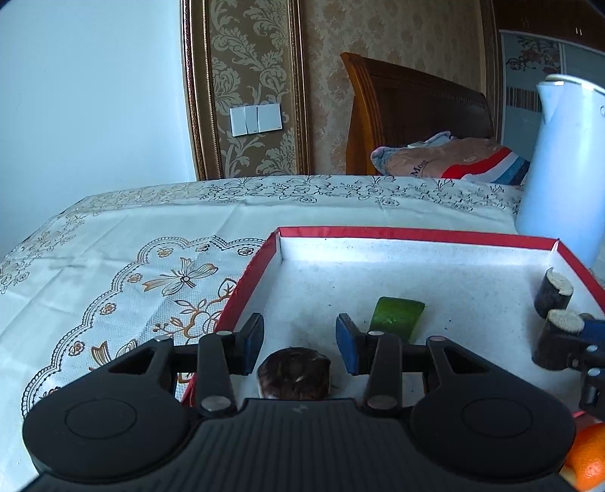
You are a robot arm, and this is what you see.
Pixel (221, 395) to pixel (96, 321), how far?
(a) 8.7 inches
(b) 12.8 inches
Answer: (a)
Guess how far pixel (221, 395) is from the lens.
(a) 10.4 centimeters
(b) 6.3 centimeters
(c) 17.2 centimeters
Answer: (b)
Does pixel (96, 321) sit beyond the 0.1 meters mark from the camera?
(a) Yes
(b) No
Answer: (a)
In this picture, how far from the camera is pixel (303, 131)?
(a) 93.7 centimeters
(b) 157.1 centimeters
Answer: (a)
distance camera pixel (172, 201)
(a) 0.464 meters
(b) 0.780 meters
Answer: (a)
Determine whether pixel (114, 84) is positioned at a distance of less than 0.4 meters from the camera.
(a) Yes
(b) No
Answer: (b)
